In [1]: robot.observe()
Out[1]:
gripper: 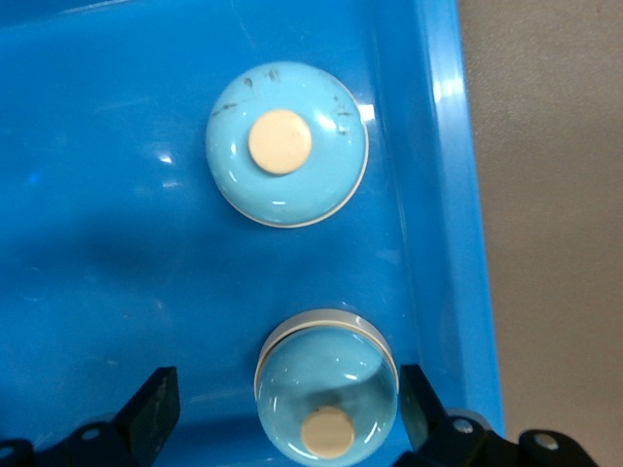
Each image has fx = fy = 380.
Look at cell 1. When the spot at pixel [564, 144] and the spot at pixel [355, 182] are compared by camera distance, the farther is the spot at pixel [564, 144].
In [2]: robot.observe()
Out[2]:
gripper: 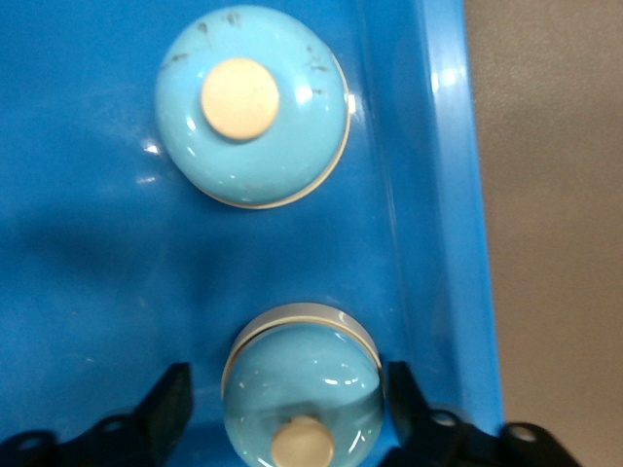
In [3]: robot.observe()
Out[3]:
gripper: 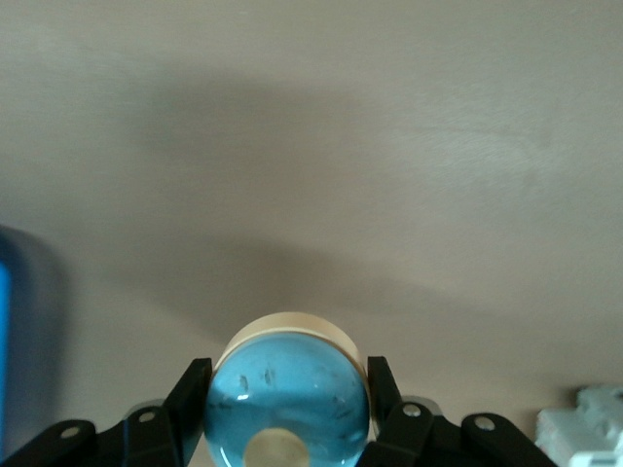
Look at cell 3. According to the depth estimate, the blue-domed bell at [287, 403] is 4.6 inches from the camera.
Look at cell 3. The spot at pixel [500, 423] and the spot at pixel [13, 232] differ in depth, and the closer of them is the spot at pixel [500, 423].
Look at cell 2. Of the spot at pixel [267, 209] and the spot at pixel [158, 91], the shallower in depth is the spot at pixel [158, 91].
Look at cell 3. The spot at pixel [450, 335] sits 9.0 inches from the camera.
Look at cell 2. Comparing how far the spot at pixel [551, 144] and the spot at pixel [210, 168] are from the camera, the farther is the spot at pixel [551, 144].
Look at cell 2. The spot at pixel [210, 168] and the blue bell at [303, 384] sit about 2.9 inches from each other.
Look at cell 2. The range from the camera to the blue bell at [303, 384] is 4.7 inches.
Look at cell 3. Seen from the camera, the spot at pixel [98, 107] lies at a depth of 8.0 inches.
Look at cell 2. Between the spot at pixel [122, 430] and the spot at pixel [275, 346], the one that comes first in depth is the spot at pixel [122, 430].
